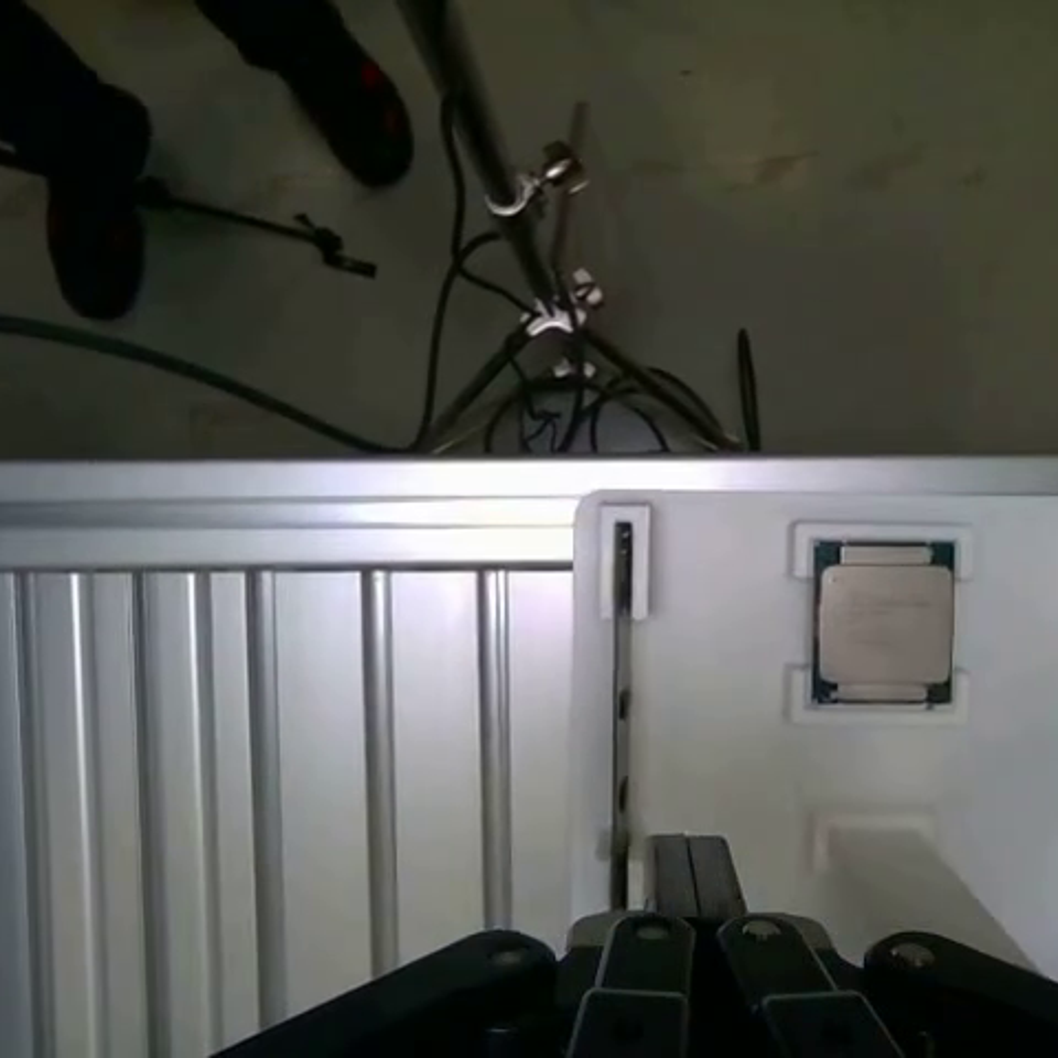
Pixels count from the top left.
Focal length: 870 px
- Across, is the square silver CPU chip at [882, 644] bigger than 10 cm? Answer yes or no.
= No
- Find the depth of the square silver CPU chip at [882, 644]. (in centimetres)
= 27.3
